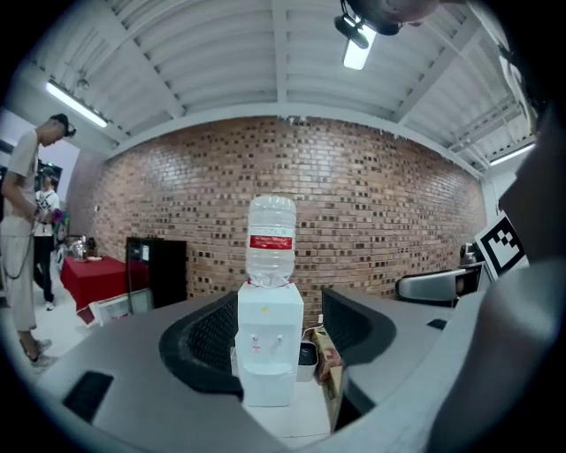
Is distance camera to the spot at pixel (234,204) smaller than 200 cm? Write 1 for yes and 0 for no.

1

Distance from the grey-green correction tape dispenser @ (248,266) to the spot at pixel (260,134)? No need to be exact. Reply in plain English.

No grey-green correction tape dispenser in view, so I can't say.

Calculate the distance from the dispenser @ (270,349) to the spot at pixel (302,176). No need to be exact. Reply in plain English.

That's roughly 127 cm.

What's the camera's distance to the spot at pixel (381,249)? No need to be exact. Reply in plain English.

112 cm from the camera.

